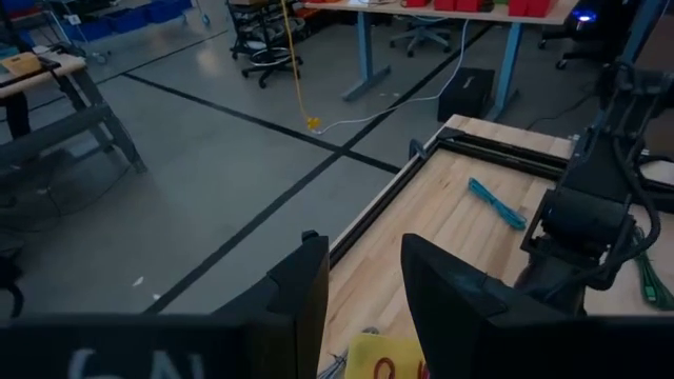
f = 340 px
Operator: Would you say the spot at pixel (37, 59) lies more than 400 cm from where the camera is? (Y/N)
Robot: N
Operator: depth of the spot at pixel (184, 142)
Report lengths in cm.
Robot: Looks like 300.1 cm.
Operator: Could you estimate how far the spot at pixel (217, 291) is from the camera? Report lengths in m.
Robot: Depth: 1.777 m.
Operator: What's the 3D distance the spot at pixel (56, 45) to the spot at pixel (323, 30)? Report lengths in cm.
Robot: Estimated: 347.4 cm.
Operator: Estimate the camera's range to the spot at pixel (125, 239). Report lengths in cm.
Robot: Approximately 215.6 cm.
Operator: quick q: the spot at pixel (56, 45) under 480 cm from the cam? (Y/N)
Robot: Y
